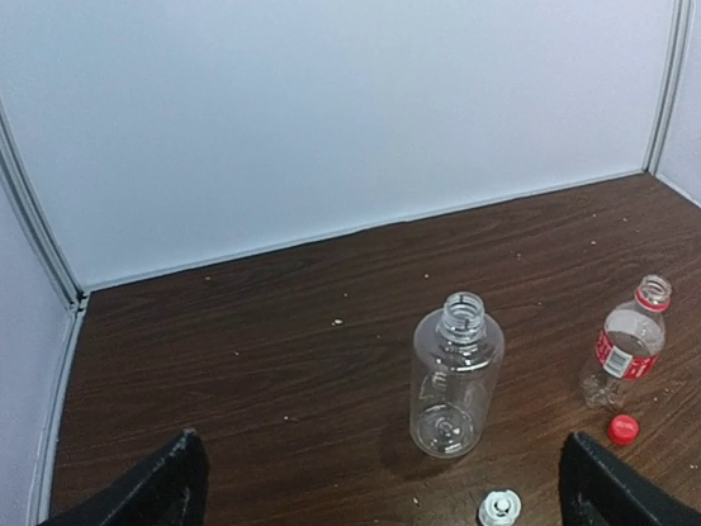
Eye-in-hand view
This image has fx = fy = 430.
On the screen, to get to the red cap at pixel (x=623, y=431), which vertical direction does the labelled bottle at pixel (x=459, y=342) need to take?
Down.

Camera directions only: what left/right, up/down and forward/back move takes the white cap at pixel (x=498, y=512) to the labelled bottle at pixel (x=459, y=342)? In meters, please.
Left by 0.04 m, up by 0.15 m, back by 0.01 m.

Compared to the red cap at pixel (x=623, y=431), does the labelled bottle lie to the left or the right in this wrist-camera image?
Left.

